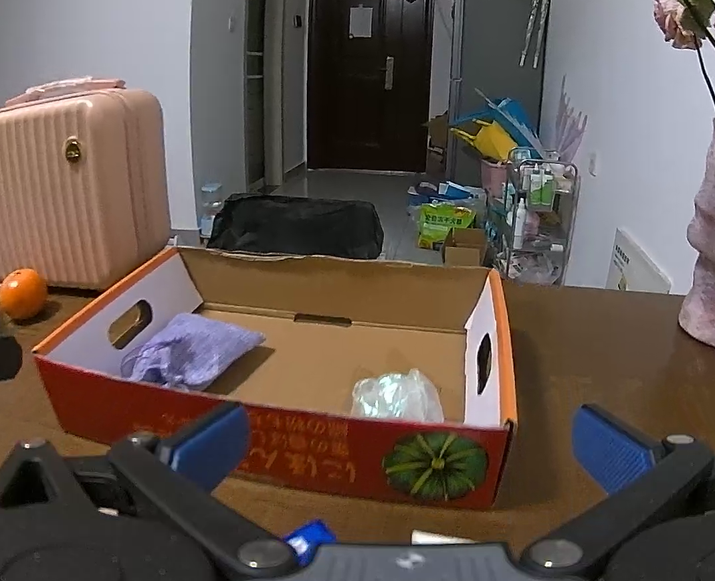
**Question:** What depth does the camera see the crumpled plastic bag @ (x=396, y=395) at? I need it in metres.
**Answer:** Approx. 0.300 metres.

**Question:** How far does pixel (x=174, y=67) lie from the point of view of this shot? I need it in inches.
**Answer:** Approx. 98.8 inches.

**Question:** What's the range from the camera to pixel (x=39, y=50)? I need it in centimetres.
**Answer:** Approx. 253.1 centimetres.

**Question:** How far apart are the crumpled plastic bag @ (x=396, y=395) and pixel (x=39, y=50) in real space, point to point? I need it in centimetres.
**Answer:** Approx. 352.6 centimetres.

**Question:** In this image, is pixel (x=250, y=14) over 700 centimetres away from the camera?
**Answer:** No.

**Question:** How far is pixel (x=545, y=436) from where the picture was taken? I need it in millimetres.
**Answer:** Approx. 338 millimetres.

